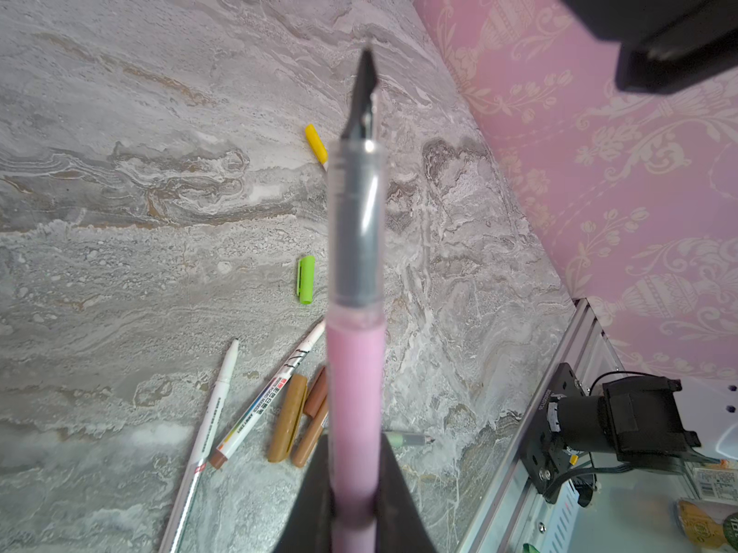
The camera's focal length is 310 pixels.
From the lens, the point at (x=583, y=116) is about fifty-seven centimetres away.
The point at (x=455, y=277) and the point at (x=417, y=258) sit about seven centimetres from each other.
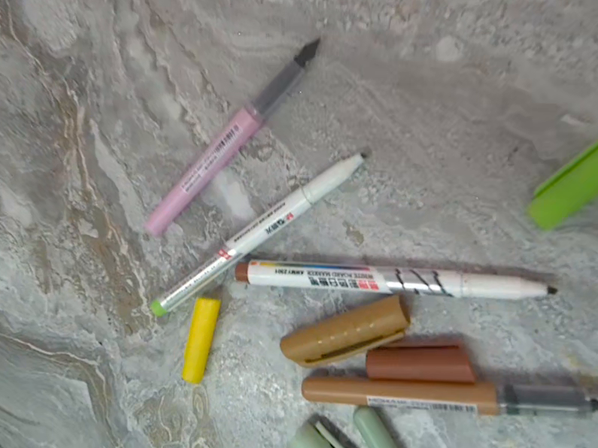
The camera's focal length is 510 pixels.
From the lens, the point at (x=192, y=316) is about twenty-six centimetres away.
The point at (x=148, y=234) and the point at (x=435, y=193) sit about fifteen centimetres from each other.
